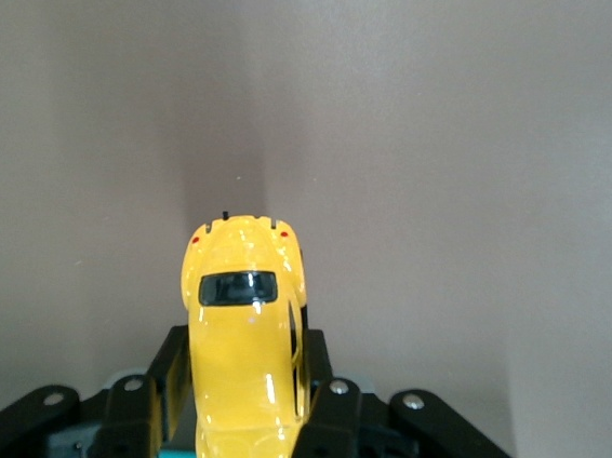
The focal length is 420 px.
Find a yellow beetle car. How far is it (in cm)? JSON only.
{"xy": [243, 334], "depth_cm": 14.2}
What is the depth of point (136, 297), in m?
0.258
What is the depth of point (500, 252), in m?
0.248
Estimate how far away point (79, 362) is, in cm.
26.3
